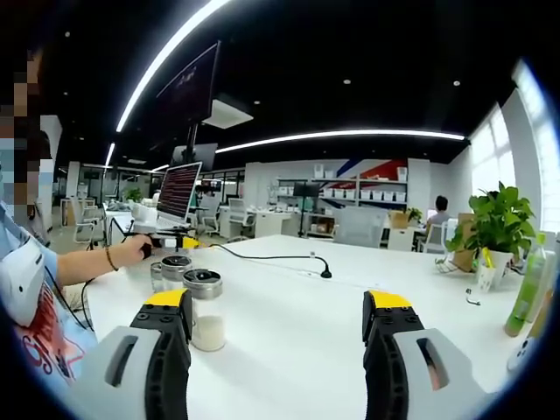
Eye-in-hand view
Prompt: What's the distance to the table at pixel (289, 359) from the camera position? No need to be exact. Reply in plain English.
Response: From the viewpoint of this photo, the table at pixel (289, 359) is 20 cm away.

Prompt: Out of the surface at (235, 178) and the surface at (206, 155), which is closer in? Reply in plain English.
Response: Of the surface at (235, 178) and the surface at (206, 155), nearest the camera position is the surface at (206, 155).

Prompt: Which is farther out, the surface at (259, 353) or the surface at (382, 122)? Reply in plain English.
Response: Depth comparison of the surface at (259, 353) and the surface at (382, 122): the farther is the surface at (382, 122).

Prompt: Answer this for the image: the surface at (171, 186) closer to the camera than the surface at (407, 168)? True or false?
Response: True.

